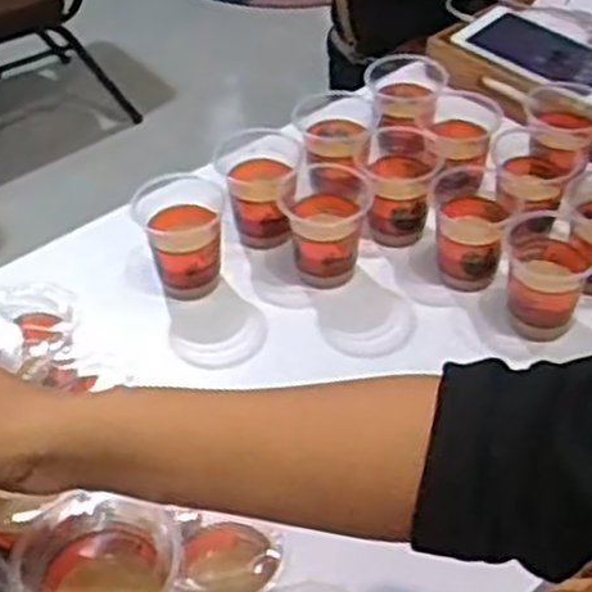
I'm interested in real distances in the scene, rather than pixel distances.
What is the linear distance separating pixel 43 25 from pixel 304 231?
5.497ft

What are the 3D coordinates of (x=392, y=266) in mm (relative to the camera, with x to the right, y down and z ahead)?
(99, -30, 987)

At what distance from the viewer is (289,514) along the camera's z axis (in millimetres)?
497

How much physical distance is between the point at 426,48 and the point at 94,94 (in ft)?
5.135

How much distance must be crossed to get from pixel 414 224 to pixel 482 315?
0.403 ft

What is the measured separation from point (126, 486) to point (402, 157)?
0.581 metres

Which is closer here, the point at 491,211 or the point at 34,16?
the point at 491,211

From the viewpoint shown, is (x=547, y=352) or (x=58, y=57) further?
(x=58, y=57)

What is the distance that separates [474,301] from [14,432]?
0.564 m

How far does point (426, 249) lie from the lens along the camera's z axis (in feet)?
3.282

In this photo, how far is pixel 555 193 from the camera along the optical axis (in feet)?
3.044

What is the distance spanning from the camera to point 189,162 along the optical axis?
2.451 metres

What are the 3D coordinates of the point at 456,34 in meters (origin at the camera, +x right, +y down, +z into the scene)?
(0.197, -0.322, 1.174)

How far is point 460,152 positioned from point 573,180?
0.411 ft

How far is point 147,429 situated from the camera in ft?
1.587

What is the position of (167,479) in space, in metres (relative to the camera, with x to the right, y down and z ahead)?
(-0.064, 0.092, 0.489)

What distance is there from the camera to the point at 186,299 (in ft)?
3.103

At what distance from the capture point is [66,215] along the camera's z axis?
2.381 metres

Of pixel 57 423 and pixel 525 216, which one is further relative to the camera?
pixel 525 216

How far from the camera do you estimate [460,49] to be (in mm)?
1156

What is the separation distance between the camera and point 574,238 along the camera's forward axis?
906 mm

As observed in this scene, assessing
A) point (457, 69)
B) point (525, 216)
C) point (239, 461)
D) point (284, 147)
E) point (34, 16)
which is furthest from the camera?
point (34, 16)

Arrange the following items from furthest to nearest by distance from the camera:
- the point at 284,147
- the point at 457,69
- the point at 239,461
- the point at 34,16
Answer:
the point at 34,16 → the point at 457,69 → the point at 284,147 → the point at 239,461
